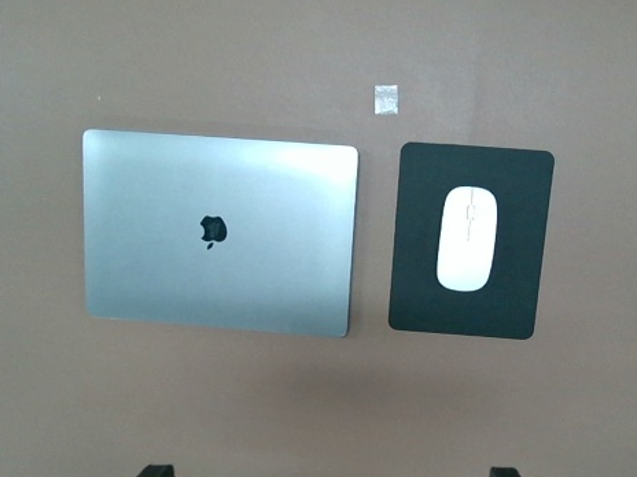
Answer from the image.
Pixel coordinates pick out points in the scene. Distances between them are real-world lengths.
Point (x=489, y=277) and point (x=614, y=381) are 18.8 centimeters apart.
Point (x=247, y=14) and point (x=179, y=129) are 14.2 centimeters apart.
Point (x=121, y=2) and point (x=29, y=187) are 23.0 centimeters apart.
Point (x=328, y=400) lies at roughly 61.3 centimeters from the camera.
